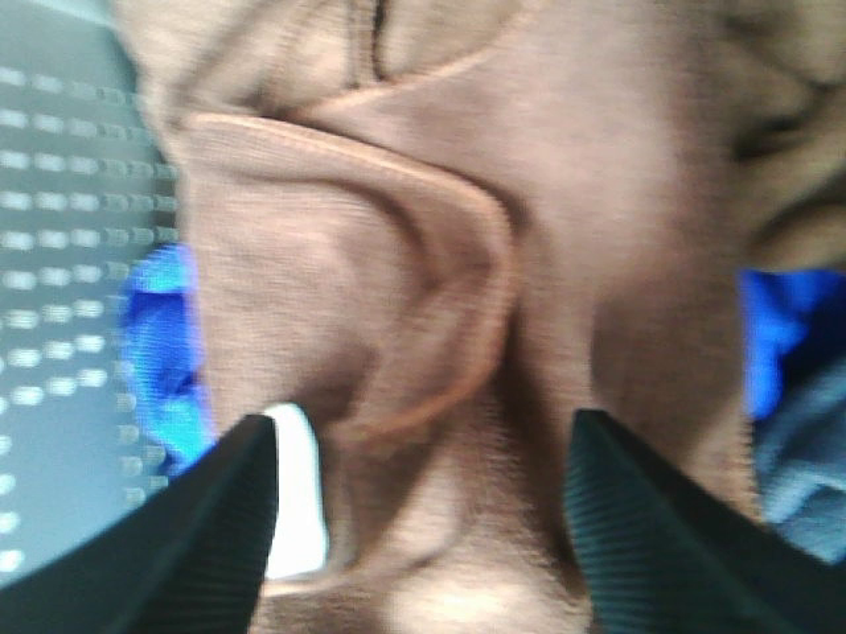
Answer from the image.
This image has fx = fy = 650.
(1) Which horizontal direction does the towel at [398, 264] take toward the duller brown bunched cloth at [793, 145] in this image, right or left?
Solution: Right
(2) Vertically in the frame, which direction is the duller brown bunched cloth at [793, 145] from the towel at [398, 264]: down or up?
Solution: Up
